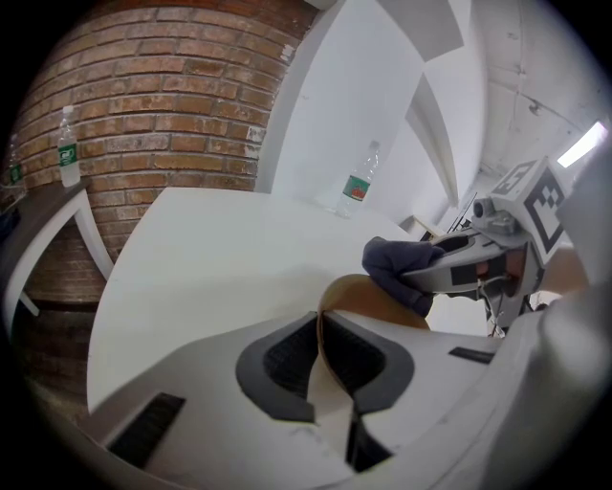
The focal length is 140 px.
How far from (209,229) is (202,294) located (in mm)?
107

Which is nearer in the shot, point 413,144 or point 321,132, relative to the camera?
point 321,132

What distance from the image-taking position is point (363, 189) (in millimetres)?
356

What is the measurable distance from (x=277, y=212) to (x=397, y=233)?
0.433 meters

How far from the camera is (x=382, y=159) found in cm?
47.4

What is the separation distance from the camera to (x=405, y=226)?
149.0 centimetres

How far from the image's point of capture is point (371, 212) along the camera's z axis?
574 mm

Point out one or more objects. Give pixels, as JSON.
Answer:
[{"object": "brick wall", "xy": [143, 104]}]

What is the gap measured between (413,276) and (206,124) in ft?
1.878

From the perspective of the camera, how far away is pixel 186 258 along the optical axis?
130mm

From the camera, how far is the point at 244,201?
28.4 centimetres

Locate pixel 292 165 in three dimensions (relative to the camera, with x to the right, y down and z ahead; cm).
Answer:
(-5.1, -19.9, 34.6)

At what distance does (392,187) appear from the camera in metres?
0.921

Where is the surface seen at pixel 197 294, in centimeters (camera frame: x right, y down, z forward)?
(-10.5, 4.9, 10.8)

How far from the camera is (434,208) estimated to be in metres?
1.656

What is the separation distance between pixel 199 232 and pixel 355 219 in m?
0.394

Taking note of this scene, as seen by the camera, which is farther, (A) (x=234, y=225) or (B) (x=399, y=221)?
(B) (x=399, y=221)

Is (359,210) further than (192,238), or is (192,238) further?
(359,210)
